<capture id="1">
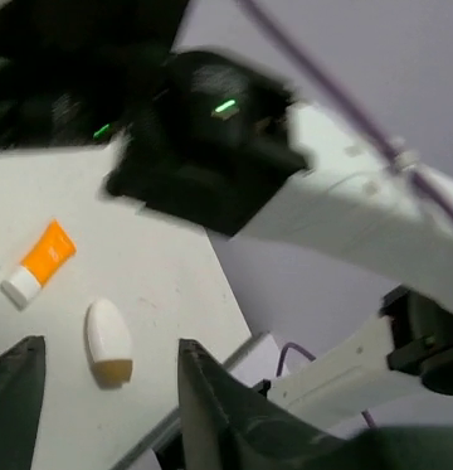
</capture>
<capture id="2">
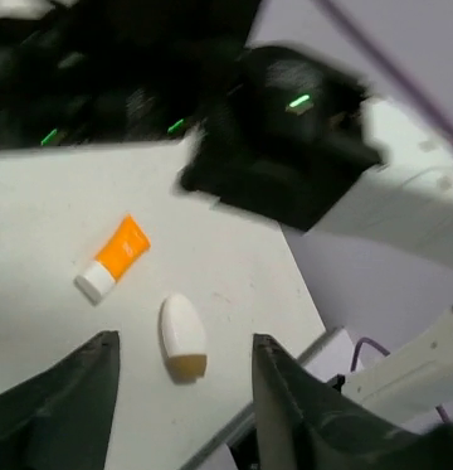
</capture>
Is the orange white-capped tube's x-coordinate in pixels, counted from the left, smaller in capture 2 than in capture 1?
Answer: No
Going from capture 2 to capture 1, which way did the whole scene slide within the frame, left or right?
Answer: Left
